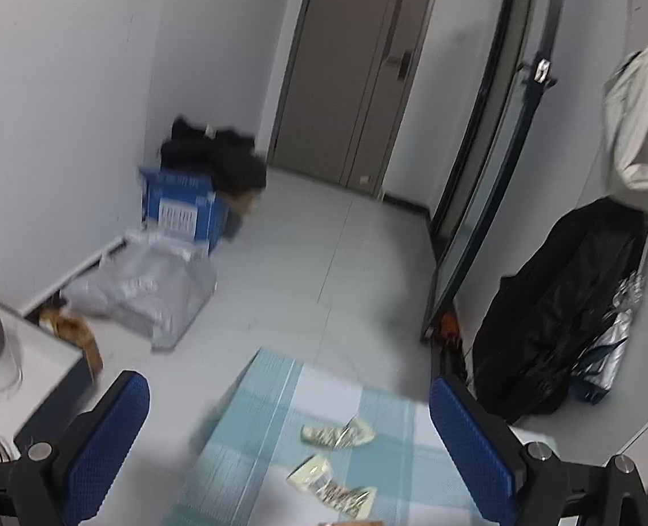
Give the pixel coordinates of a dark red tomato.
The camera can't see the dark red tomato from here.
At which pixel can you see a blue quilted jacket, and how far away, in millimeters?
I can't tell, because I don't see any blue quilted jacket.
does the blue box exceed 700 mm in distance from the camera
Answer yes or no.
Yes.
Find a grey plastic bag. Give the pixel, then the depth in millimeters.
[148, 290], 834 mm
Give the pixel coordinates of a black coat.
[556, 310]
